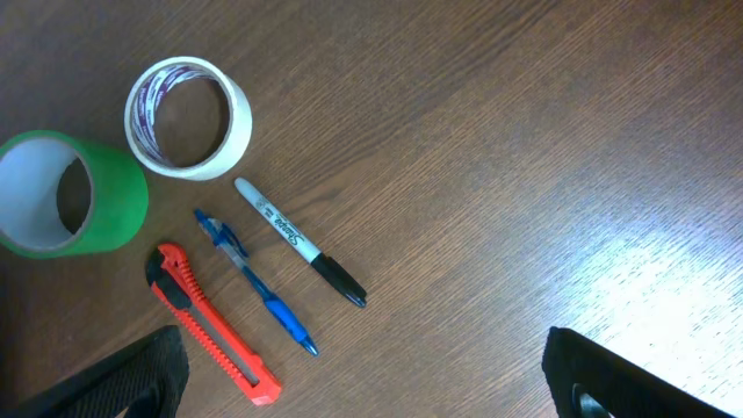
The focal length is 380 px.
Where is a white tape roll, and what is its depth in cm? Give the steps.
Location: (181, 69)
Opposite edges: (124, 118), (251, 118)
Apparent size = 251 - 124 = 127 px
Actual size: about 9.4 cm
Depth = focal length * actual size / apparent size = 380 * 9.4 / 127 = 28.1 cm
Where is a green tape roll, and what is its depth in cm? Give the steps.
Location: (40, 152)
Opposite edges: (74, 138), (74, 253)
Apparent size = 253 - 138 = 115 px
Actual size: about 8.0 cm
Depth = focal length * actual size / apparent size = 380 * 8.0 / 115 = 26.4 cm
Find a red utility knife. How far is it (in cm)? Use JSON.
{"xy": [171, 280], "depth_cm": 28.9}
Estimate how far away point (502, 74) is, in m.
0.28
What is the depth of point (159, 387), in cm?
8.3
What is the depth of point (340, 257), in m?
0.29
